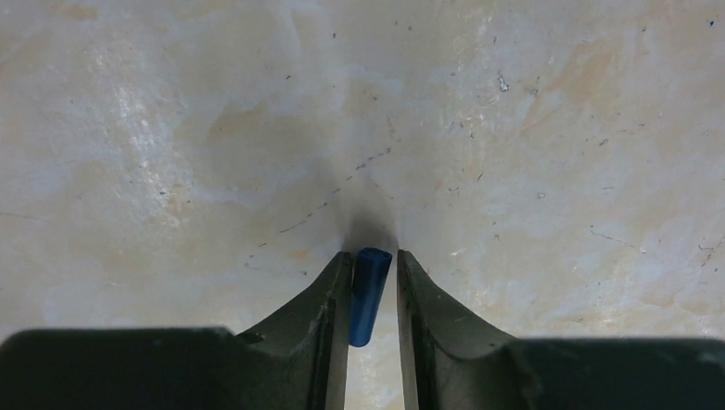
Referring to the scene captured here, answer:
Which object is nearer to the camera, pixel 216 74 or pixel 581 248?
pixel 216 74

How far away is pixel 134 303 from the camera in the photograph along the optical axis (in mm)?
153

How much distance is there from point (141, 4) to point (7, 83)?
0.150ft

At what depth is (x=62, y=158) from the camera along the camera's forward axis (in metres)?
0.13

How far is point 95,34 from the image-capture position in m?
0.11

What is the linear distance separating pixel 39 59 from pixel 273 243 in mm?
87

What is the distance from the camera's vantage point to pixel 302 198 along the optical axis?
141 mm

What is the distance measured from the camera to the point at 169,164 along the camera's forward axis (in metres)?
0.13

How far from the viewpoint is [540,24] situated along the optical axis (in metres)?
0.12

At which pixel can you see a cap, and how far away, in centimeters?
(368, 299), 15.2 centimeters

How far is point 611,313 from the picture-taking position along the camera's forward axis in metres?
0.18

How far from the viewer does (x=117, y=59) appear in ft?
0.38

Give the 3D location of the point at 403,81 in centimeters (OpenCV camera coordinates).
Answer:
(1.3, -3.9, 12.6)

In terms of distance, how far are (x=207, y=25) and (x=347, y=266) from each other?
8.9 cm

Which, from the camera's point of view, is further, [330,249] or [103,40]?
[330,249]

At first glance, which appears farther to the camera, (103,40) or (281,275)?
(281,275)

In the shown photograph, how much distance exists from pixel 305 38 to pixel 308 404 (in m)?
0.10

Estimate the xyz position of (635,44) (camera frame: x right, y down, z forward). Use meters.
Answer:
(0.090, -0.053, 0.128)
